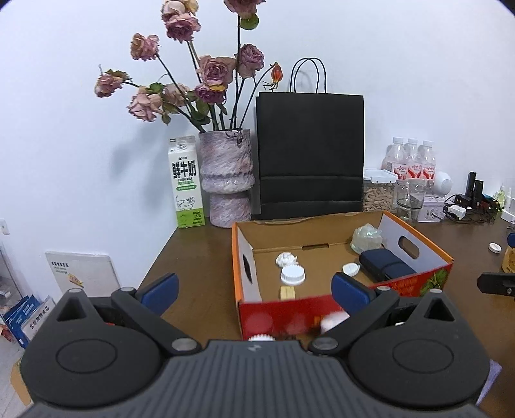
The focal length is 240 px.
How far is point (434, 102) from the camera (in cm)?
56.0
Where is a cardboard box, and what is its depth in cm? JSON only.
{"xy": [321, 240], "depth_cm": 49.1}
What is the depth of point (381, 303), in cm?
7.9
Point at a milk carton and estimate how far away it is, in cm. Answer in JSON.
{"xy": [183, 160], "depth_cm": 56.3}
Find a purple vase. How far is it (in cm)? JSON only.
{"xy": [226, 168], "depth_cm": 53.9}
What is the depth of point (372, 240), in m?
0.418
